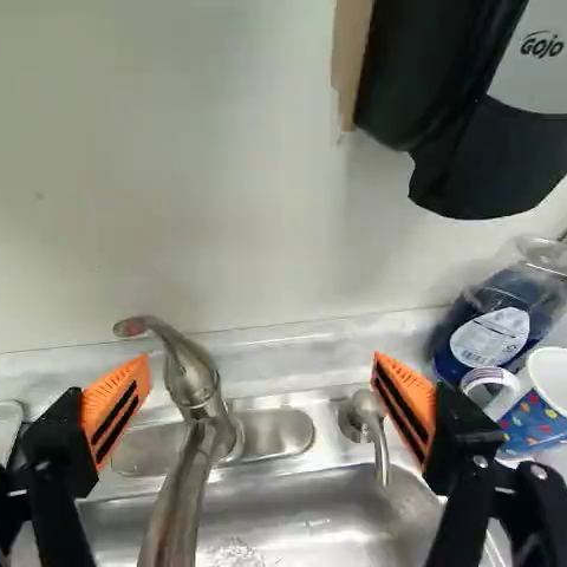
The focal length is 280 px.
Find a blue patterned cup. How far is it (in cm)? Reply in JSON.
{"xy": [562, 398], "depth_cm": 27.1}
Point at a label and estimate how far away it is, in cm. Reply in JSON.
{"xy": [489, 339], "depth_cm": 32.1}
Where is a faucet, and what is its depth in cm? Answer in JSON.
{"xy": [190, 375], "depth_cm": 24.1}
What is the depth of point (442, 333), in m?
0.375
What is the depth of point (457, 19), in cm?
11.9
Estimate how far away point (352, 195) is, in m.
0.258
